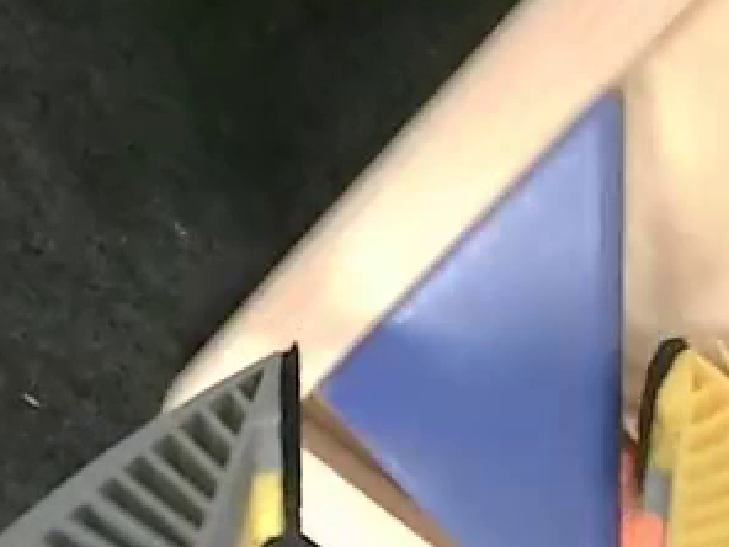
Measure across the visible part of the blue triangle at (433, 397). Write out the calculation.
Real size ≈ 3.3 cm
Edges: (323, 396), (619, 399)
Size in the image = √((619 − 323)² + (399 − 396)²) = 296 px
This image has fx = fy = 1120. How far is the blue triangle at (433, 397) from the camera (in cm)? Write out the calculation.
Depth = focal length × real size / size in the image = 1120 × 3.3 / 296 = 12.5 cm
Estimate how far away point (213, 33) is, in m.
0.119
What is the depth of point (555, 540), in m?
0.127
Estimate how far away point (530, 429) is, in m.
0.121
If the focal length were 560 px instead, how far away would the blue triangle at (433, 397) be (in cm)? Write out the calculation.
Depth = focal length × real size / size in the image = 560 × 3.3 / 296 = 6.2 cm
